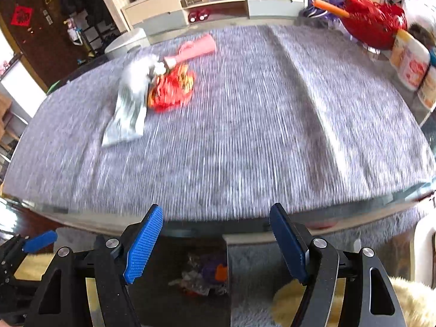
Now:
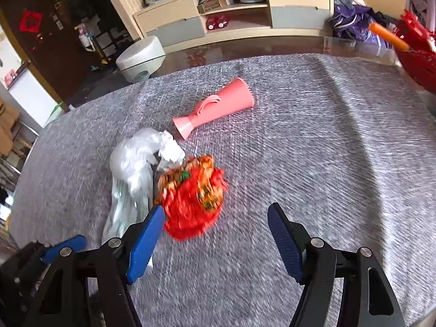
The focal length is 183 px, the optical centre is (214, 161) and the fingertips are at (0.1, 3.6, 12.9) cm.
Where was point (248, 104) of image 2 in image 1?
[212, 49]
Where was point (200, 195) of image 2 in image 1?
[179, 79]
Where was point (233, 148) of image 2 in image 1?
[202, 70]
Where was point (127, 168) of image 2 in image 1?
[131, 80]
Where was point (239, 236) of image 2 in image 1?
[204, 106]
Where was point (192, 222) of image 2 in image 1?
[173, 98]
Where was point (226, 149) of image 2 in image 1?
[197, 71]
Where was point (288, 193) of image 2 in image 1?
[236, 85]
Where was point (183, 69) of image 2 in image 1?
[169, 40]
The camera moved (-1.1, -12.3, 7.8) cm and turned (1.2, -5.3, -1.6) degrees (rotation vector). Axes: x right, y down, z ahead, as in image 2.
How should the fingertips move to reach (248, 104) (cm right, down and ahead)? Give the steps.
In image 1: (212, 49)
Lens distortion: too large to triangulate
Estimated depth ≈ 19.4 cm
Right of the camera ≈ 3.7 cm
Down from the camera ≈ -6.3 cm
From the fingertips = (right, down, depth) − fingertips = (3.7, -6.3, 19.4) − (0.1, 3.6, 12.9) = (3.6, -9.9, 6.5) cm
Between the fingers? no
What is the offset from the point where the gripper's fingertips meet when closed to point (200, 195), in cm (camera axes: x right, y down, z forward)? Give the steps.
In image 1: (179, 79)
Lens distortion: too large to triangulate
Estimated depth ≈ 13.4 cm
Right of the camera = (x − centre x) × depth / focal length = (200 − 214) × 13.4 / 183 = -1.0 cm
Down from the camera = (y − centre y) × depth / focal length = (195 − 161) × 13.4 / 183 = 2.5 cm
From the fingertips = (right, down, depth) − fingertips = (-1.0, 2.5, 13.4) − (0.1, 3.6, 12.9) = (-1.1, -1.1, 0.5) cm
Between the fingers? maybe
